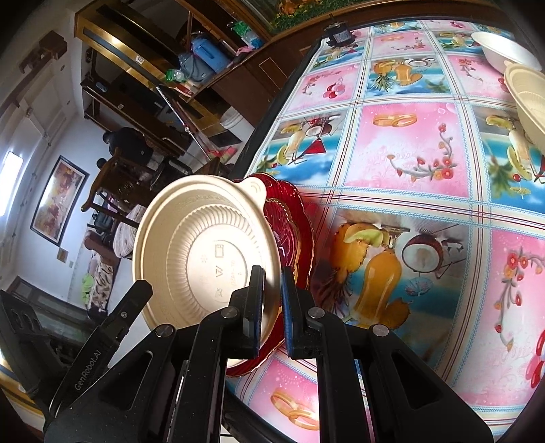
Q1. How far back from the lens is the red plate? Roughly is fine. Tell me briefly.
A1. Relative to the camera, the red plate sits at a depth of 159 mm.

